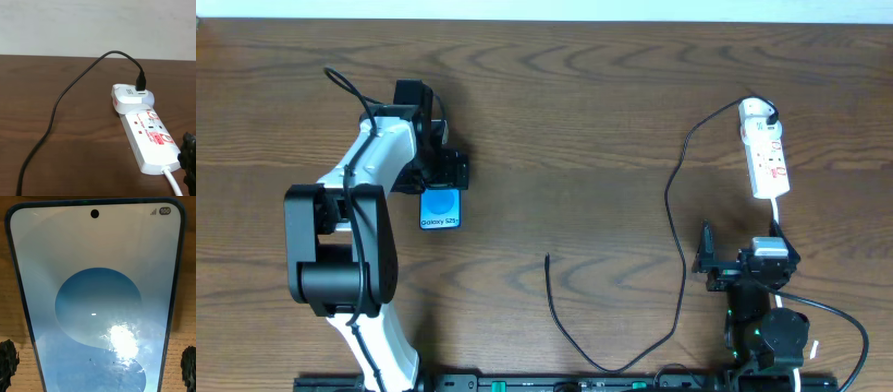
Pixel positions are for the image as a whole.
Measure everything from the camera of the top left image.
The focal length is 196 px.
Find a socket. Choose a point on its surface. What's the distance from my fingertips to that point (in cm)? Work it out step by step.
Where the fingertips would meet: pixel (75, 158), depth ≈ 9.5 cm
Socket: pixel (149, 137), depth ≈ 29.8 cm
Forward = object depth − fingertip depth = 29.8 − 9.5 = 20.3 cm
Right of the fingertips ≈ 11.2 cm
Down from the fingertips ≈ 4.3 cm
Total distance = √(forward² + right² + down²) = √(20.3² + 11.2² + 4.3²) = 23.6 cm
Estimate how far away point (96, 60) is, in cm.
56.5
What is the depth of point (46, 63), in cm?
56.7
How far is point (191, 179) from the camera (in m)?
0.081
